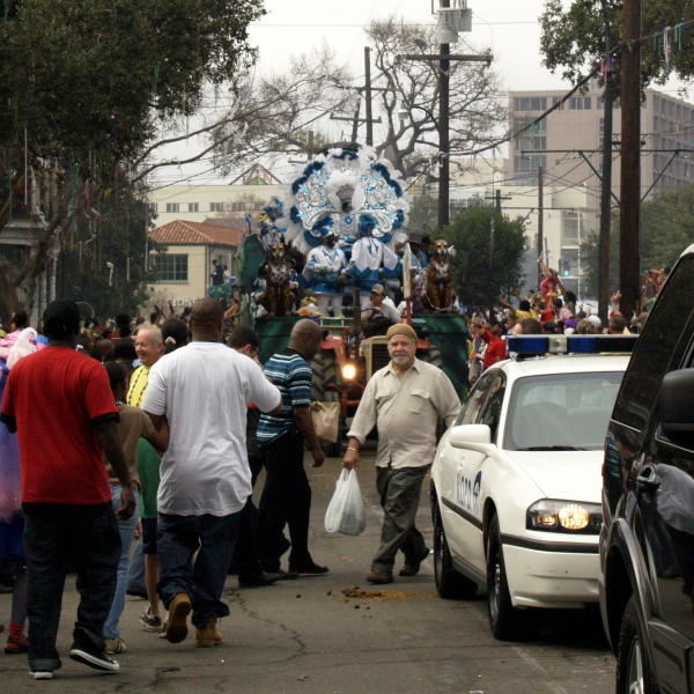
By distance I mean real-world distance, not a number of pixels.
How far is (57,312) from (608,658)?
3.18 meters

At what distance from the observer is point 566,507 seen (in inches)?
253

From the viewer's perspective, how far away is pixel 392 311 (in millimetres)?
17891

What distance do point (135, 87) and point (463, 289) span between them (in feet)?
78.0

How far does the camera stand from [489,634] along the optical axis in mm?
7211

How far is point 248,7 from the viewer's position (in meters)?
23.4

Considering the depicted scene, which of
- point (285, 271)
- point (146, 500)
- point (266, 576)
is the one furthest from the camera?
point (285, 271)

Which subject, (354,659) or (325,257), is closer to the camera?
(354,659)

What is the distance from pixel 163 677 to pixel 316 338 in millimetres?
3392

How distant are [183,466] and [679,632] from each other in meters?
3.69

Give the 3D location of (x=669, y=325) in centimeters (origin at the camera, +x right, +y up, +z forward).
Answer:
(108, 7, 442)

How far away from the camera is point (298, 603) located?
27.3 feet

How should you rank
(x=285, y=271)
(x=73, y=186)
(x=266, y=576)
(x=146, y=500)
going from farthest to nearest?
1. (x=73, y=186)
2. (x=285, y=271)
3. (x=266, y=576)
4. (x=146, y=500)

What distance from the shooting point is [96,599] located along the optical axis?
20.6 ft

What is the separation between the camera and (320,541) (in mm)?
11031

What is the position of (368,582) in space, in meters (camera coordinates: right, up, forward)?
(0.14, -1.59, 8.88)

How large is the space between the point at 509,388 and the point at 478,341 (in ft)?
66.0

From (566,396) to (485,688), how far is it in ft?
7.22

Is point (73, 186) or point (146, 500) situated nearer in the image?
point (146, 500)

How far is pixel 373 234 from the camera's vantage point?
18469 mm

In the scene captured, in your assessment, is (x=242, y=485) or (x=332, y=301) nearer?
(x=242, y=485)

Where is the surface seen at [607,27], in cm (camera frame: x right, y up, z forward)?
(473, 580, 2392)

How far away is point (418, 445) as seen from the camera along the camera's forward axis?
29.2 ft
